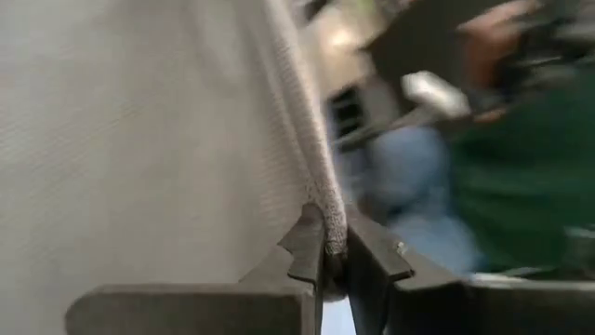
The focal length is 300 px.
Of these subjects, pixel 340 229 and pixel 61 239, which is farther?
pixel 61 239

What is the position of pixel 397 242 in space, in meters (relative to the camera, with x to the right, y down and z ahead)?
(0.024, 0.018, 0.075)

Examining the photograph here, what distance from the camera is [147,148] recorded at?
7.19 inches

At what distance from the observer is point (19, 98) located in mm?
164

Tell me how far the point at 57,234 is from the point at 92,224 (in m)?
0.015

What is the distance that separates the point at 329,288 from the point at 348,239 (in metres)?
0.017

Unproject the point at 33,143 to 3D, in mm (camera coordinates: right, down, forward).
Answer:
(-144, -15, 161)

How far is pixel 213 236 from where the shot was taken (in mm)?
163

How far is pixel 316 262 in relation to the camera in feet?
0.216

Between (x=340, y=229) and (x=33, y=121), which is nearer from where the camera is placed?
(x=340, y=229)

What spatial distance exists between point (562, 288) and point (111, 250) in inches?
6.88

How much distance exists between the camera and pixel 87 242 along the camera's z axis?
0.150 meters

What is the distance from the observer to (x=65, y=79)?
0.181 m

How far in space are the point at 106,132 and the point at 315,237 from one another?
6.45 inches

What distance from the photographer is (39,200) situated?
0.151 meters

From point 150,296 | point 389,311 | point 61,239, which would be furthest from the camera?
point 61,239

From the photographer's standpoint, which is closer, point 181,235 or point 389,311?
point 389,311

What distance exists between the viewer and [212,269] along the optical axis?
157 mm

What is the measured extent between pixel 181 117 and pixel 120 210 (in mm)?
67

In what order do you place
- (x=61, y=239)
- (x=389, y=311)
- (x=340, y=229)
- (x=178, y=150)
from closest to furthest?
(x=389, y=311)
(x=340, y=229)
(x=61, y=239)
(x=178, y=150)

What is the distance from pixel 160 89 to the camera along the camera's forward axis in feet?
0.658

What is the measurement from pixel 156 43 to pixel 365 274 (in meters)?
0.216

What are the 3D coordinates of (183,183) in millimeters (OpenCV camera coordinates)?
(-68, 7, 175)
